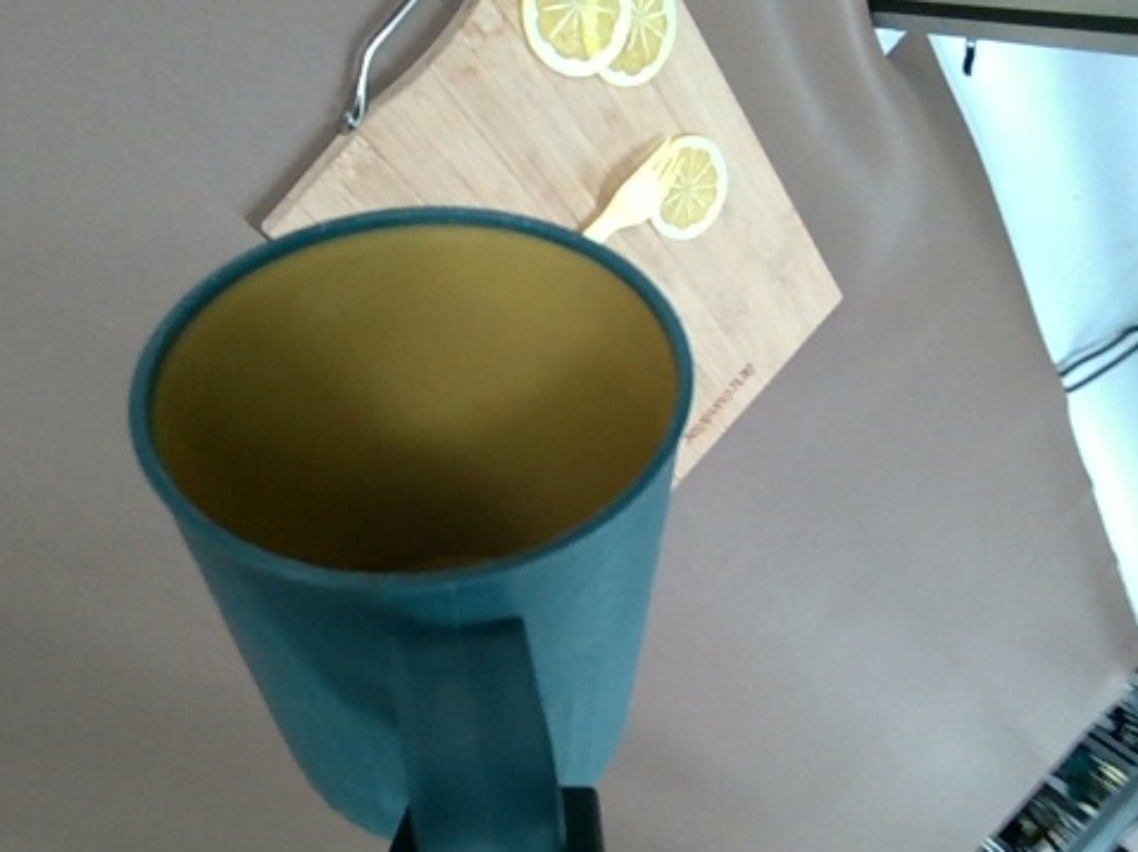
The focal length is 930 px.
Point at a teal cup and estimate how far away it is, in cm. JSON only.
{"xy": [408, 417], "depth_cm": 18.1}
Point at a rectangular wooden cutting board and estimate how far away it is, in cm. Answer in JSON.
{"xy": [484, 127], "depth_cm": 46.2}
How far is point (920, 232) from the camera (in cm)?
68.4
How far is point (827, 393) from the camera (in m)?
0.718
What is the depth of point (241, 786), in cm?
60.4
